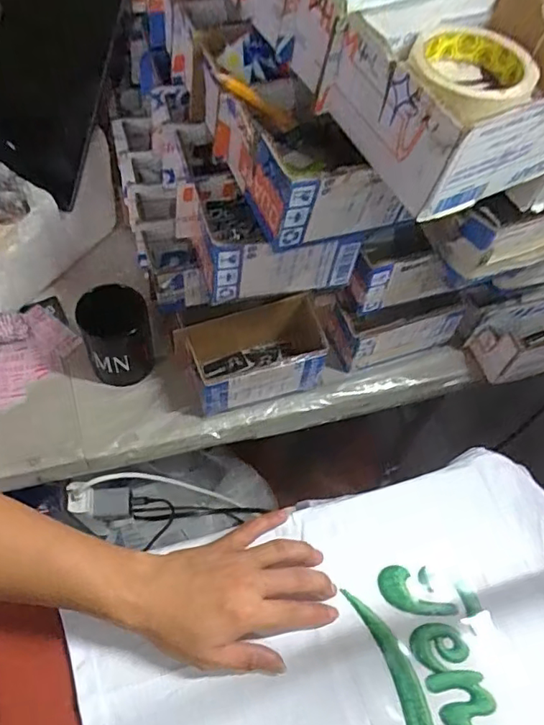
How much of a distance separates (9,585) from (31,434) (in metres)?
0.333

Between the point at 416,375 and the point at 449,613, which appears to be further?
the point at 416,375

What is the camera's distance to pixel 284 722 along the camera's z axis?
384 mm

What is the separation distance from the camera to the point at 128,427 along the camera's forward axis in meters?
0.672

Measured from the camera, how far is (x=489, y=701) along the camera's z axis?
15.95 inches

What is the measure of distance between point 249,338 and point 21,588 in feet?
1.463

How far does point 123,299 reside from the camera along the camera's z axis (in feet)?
2.206

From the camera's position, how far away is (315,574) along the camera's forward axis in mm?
432

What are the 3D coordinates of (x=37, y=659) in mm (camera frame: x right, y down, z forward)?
(-187, 236, 394)

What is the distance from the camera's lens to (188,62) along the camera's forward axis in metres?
0.603

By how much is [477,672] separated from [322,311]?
0.464m

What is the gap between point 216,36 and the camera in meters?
0.562

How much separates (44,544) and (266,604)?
170 millimetres

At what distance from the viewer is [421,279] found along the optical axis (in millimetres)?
692

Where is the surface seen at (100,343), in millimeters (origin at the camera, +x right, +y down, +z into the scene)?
(-203, -17, 658)

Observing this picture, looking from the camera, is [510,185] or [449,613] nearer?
[449,613]

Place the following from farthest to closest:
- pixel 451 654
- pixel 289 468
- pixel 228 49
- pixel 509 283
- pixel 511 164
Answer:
pixel 289 468
pixel 509 283
pixel 228 49
pixel 511 164
pixel 451 654

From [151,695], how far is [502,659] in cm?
28.7

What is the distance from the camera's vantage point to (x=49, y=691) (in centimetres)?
38.5

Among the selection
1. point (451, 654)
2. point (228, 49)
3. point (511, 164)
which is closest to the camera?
point (451, 654)

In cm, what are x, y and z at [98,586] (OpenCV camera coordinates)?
(-12.4, 16.1, 36.7)

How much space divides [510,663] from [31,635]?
39.3 cm

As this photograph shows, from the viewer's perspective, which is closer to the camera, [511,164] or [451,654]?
[451,654]
